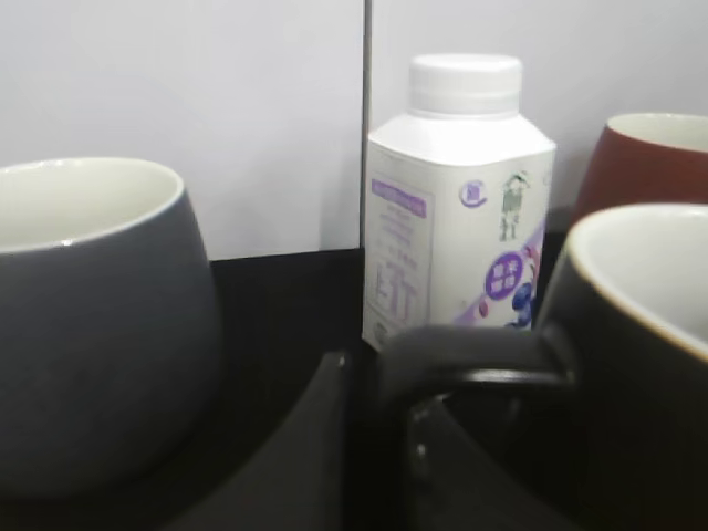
[INFO] the spot at pixel (447, 97) range from camera: 18 centimeters
[INFO] the spot at pixel (451, 167) range from camera: 17 centimeters
[INFO] the spot at pixel (516, 154) range from camera: 18 centimeters
[INFO] the spot at pixel (81, 279) range from camera: 13 centimeters
[INFO] the spot at pixel (30, 94) range from camera: 25 centimeters
[INFO] the spot at pixel (454, 241) range from camera: 18 centimeters
[INFO] the spot at pixel (126, 381) distance from viewpoint: 15 centimeters
[INFO] measured distance the spot at pixel (451, 167) to the spot at pixel (126, 381): 11 centimeters
